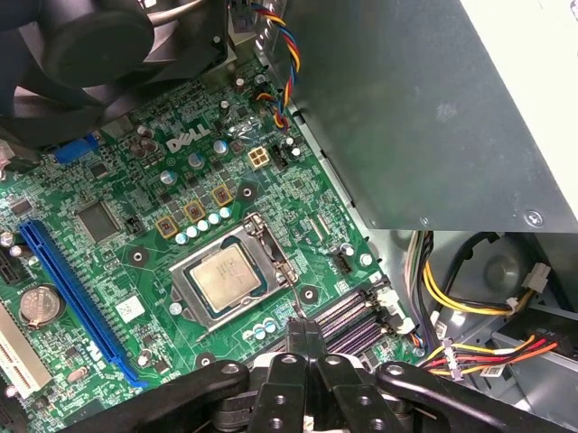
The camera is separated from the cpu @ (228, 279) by 21.2 centimeters.
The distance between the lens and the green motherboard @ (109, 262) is 20.7 centimeters.
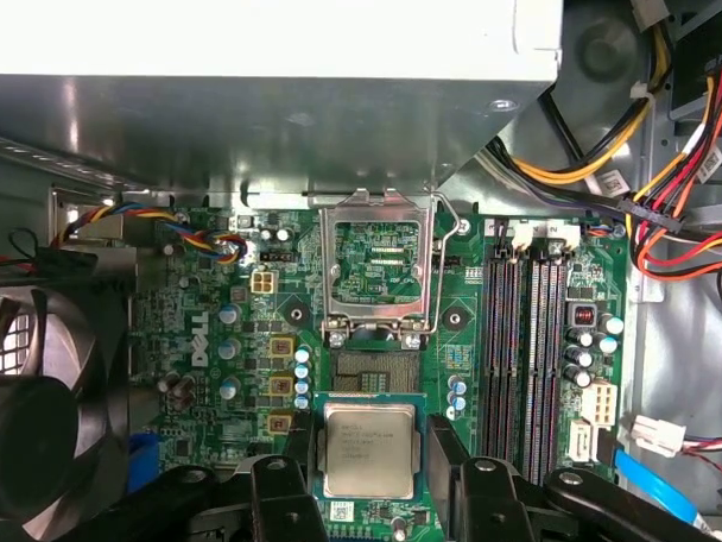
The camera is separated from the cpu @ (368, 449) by 15.4 centimeters.
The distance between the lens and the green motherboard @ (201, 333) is 22.3 centimeters.
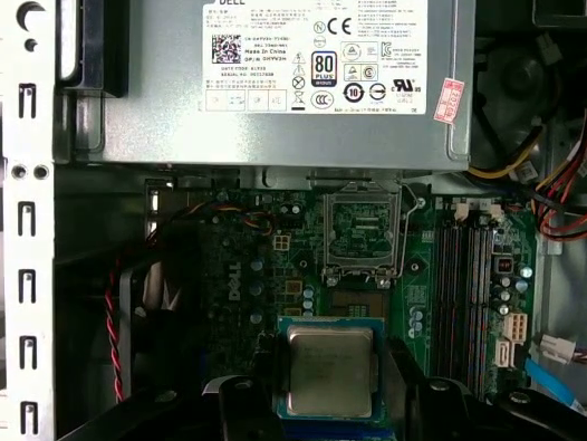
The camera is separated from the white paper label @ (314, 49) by 15.1 centimeters.
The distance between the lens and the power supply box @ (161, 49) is 15.5 centimeters.
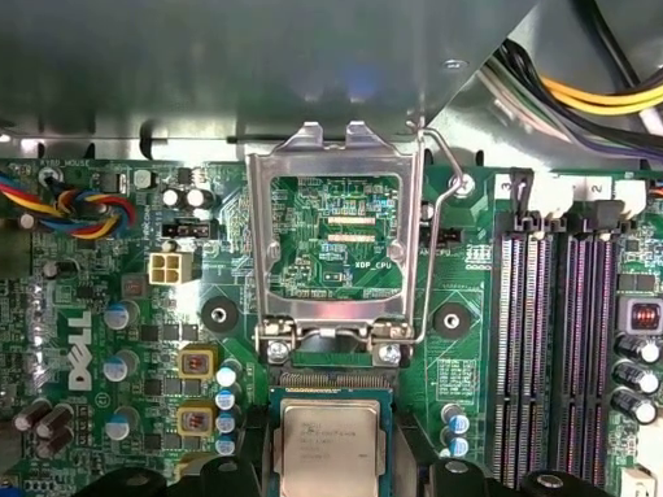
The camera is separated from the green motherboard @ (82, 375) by 16.5 centimeters.
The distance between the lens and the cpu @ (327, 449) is 15.5 centimeters.
